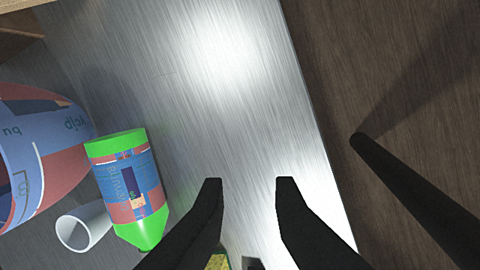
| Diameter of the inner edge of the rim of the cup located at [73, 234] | 4.5cm |
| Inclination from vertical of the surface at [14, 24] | 0 degrees |
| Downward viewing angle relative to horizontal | 71 degrees |
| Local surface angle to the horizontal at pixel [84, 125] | 69 degrees |
